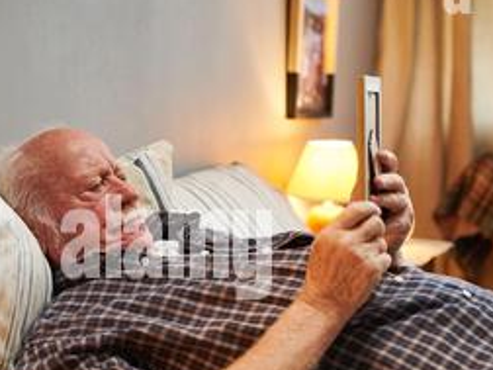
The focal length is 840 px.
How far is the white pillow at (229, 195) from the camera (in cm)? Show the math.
Edges: (169, 192), (305, 227)
Real size ≈ 37.0 cm
Apparent size = √((305 - 169)² + (227 - 192)²) = 140 px
Depth = focal length · real size / apparent size = 840 · 37.0 / 140 = 222.0 cm
